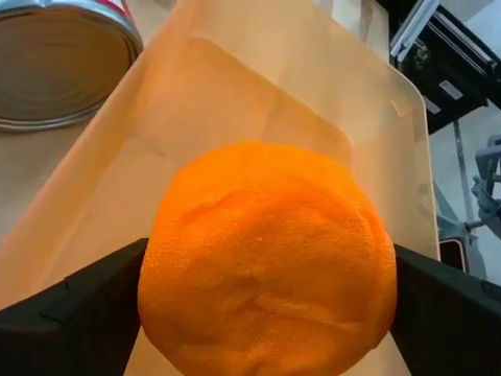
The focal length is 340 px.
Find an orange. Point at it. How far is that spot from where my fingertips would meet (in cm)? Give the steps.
Where the fingertips would meet: pixel (262, 250), depth ~ 11.0 cm
Orange: pixel (265, 262), depth ~ 7.7 cm
Forward = object depth - fingertip depth = 7.7 - 11.0 = -3.3 cm
Right of the fingertips ~ -0.2 cm
Down from the fingertips ~ -0.3 cm
Straight-line distance = sqrt(forward**2 + right**2 + down**2) = sqrt((-3.3)**2 + (-0.2)**2 + (-0.3)**2) = 3.3 cm
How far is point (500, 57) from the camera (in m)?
0.579
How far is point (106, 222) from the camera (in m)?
0.169
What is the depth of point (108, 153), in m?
0.181
